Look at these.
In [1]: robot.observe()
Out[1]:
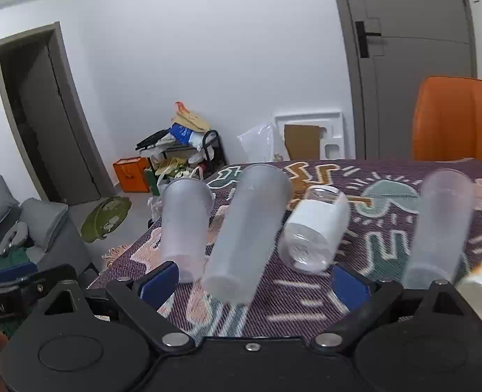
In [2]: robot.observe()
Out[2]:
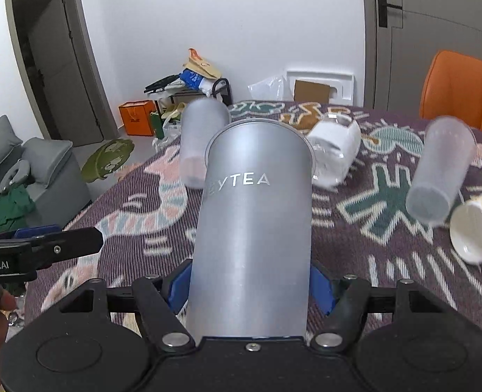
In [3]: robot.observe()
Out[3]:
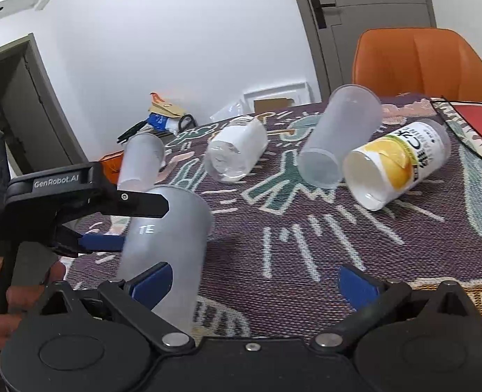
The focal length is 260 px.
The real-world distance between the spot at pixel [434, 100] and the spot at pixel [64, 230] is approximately 0.6 metres.
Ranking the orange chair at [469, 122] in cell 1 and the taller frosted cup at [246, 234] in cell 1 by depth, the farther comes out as the orange chair.
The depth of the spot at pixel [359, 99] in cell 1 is 1.4 metres.
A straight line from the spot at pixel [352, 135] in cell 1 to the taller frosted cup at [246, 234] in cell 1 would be 1.5 metres long.
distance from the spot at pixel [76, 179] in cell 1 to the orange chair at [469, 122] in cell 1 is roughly 3.3 metres
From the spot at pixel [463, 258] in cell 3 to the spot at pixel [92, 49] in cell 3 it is 2.6 metres.
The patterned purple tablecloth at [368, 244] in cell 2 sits 0.2 metres from the camera.
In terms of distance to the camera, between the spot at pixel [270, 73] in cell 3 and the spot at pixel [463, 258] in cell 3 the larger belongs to the spot at pixel [270, 73] in cell 3.
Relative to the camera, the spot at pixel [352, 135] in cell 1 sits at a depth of 1.6 metres.
